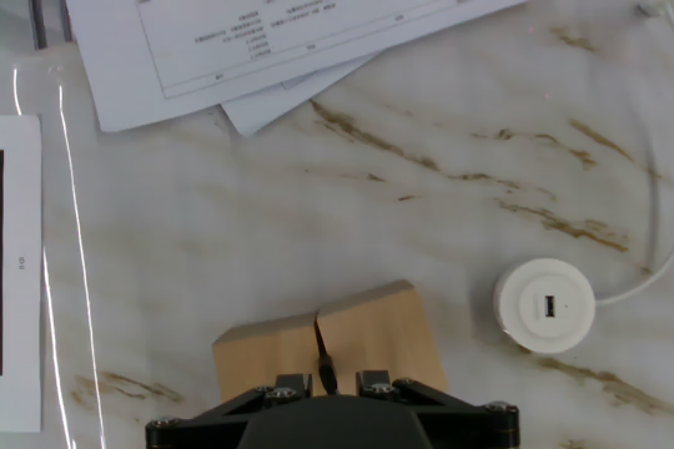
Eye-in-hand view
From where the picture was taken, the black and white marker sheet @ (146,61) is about 37.6 cm away.
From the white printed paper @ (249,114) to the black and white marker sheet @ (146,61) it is 7.6 cm.
